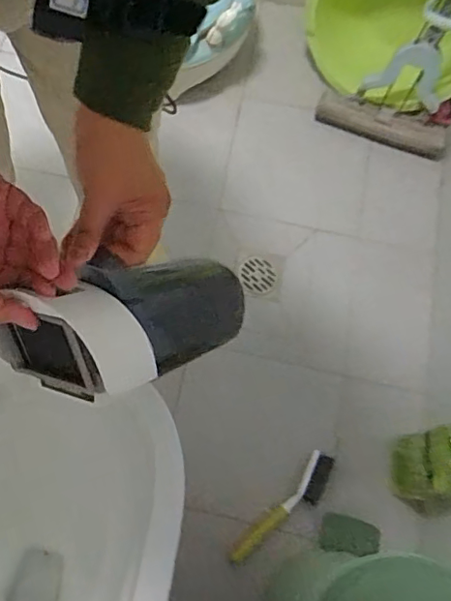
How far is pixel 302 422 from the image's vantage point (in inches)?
41.70

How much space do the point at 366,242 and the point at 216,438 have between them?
523 mm

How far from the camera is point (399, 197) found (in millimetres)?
1236

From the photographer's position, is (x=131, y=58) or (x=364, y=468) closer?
(x=131, y=58)

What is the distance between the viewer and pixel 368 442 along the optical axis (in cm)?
104.5

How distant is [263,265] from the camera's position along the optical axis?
1155mm

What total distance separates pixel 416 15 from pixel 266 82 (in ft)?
1.090

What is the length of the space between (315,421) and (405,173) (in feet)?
1.910

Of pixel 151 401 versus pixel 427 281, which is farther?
pixel 427 281

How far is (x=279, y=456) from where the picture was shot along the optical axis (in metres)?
1.035

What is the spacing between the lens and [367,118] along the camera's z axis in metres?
1.243

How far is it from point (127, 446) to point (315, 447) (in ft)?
1.488

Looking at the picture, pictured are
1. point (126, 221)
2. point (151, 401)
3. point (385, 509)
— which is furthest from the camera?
point (385, 509)

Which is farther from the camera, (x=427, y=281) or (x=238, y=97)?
(x=238, y=97)

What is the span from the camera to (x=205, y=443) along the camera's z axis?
1.041 m

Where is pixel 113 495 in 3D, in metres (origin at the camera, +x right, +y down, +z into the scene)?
(-0.150, 0.253, 0.704)

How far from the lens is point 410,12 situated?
1122 millimetres

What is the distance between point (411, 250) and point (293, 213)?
0.251 meters

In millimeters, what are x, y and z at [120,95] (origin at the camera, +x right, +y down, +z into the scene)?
(-74, -143, 365)

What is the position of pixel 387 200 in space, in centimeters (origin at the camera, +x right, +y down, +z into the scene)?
(33.9, -22.0, 124.1)

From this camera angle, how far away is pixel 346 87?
123.4cm

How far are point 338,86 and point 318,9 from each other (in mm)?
177

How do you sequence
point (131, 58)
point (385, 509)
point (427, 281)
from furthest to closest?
point (427, 281)
point (385, 509)
point (131, 58)
